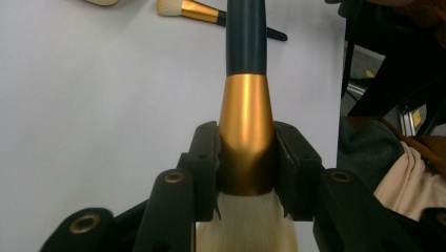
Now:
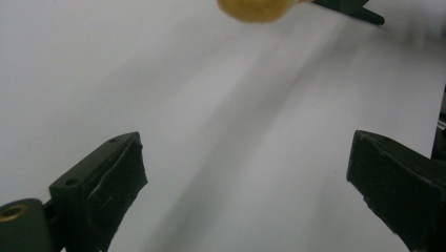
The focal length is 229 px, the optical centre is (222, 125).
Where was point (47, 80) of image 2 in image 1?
out of view
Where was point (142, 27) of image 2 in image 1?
[37, 92]
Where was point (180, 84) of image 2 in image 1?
[96, 155]
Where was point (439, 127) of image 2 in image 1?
[337, 135]
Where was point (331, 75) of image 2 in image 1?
hidden
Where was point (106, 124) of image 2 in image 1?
[14, 230]
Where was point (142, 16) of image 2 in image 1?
[34, 76]
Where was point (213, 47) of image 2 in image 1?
[125, 100]
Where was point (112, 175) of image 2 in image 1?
on the gripper
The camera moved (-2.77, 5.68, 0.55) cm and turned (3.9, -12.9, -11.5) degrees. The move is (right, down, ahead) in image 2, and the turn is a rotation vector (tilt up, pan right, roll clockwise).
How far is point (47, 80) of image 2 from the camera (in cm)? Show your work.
Match in image 1: out of view, so can't triangulate
Depth by eye ≈ 18.4 cm
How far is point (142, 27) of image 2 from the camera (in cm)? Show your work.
Match in image 1: (37, 92)
Lens distortion: small
Without the rotation = (37, 92) rotated by (-3.9, 12.9, 11.5) degrees = (118, 85)
Disparity in y = 85 - 27 = 58 px
Pixels from centre = 85 - 125 = -40 px
Depth = (focal length * move down - pixels from centre * move ahead) / disparity = (229 * 5.68 - (-40) * 0.55) / 58 = (1300.72 - (-22)) / 58 = 1322.72 / 58 = 22.8 cm
